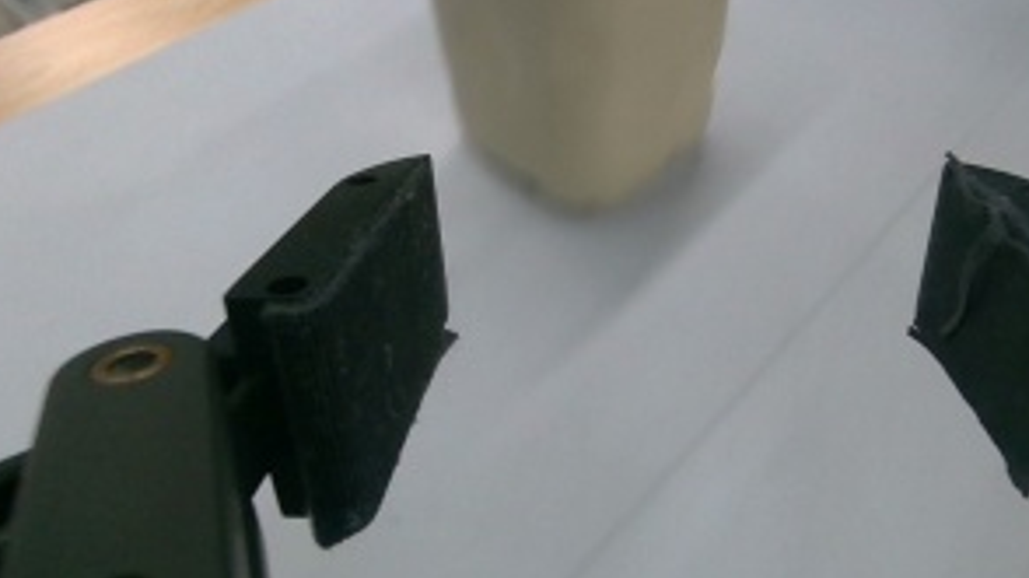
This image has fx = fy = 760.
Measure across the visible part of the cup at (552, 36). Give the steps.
Physical span ≈ 9.5 cm
Edges: (439, 36), (722, 36)
Span in pixels = 722 − 439 = 283 px
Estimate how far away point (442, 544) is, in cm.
20.5
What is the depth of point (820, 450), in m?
0.225
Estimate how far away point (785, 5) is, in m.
0.367
